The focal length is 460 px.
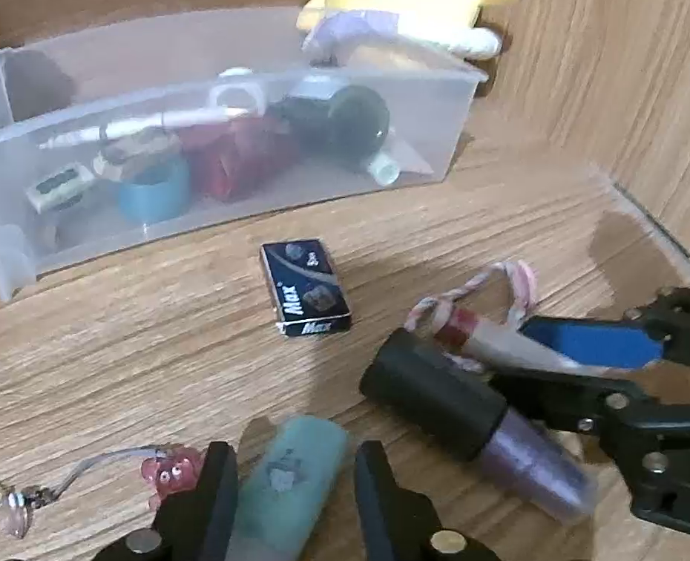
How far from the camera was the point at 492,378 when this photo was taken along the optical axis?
153 mm

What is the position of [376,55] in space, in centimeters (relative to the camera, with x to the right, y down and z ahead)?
(2.6, -16.2, 30.0)

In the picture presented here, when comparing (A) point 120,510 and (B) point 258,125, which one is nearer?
(A) point 120,510

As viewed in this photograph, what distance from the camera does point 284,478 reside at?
11.2cm

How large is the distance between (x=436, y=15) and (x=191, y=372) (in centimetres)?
31.8

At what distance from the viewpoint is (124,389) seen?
14.2 cm

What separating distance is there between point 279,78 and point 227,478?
14.9 centimetres

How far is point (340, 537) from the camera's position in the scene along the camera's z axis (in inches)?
4.63

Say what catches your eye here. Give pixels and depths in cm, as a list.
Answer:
- mint green tube [291, 507]: 10.6 cm

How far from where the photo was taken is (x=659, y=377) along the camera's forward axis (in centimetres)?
18.9

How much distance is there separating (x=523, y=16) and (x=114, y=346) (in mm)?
423

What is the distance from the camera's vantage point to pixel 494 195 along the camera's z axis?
0.28 meters

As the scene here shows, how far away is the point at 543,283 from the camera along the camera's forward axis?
221mm

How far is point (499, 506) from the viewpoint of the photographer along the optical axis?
131 millimetres

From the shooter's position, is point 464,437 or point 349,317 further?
point 349,317

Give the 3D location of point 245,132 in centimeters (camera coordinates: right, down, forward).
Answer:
(-4.0, -6.4, 18.3)

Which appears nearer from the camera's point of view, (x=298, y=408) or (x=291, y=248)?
(x=298, y=408)

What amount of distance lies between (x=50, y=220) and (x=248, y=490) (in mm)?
134
